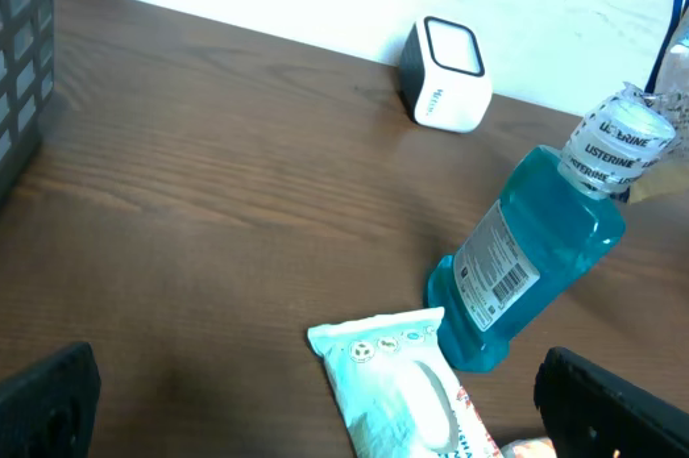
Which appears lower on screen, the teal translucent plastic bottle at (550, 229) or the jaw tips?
the jaw tips
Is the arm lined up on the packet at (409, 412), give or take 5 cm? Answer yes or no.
no
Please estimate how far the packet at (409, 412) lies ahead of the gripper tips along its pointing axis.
7.3 cm
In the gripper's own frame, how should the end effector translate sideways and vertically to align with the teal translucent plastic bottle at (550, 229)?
right 11.0 cm, down 2.4 cm
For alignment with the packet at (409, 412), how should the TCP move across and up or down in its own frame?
right 3.9 cm, down 10.1 cm
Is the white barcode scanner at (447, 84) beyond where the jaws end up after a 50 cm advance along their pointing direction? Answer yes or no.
no
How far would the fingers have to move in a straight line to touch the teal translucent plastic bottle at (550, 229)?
16.2 cm
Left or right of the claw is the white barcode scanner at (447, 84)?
right
